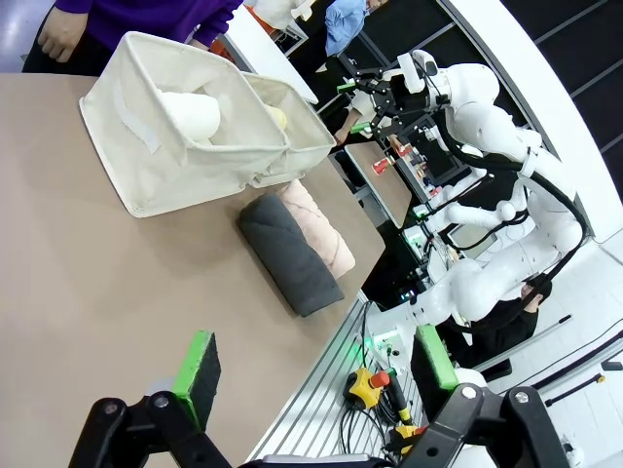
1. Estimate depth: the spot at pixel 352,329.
1030 millimetres.
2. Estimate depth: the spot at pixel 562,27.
2967 millimetres.
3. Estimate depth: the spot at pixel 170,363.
354 millimetres.
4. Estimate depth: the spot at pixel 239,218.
579 millimetres.
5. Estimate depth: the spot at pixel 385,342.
1037 millimetres.
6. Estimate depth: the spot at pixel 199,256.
480 millimetres.
